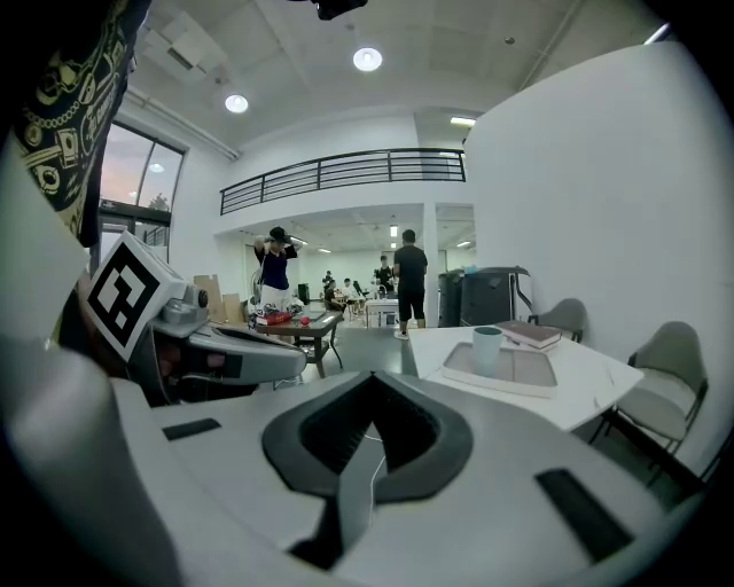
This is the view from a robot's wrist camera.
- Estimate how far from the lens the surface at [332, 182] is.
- 324 centimeters.
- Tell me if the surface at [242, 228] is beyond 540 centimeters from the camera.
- No.
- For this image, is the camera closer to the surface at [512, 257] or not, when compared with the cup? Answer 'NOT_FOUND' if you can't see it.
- No.
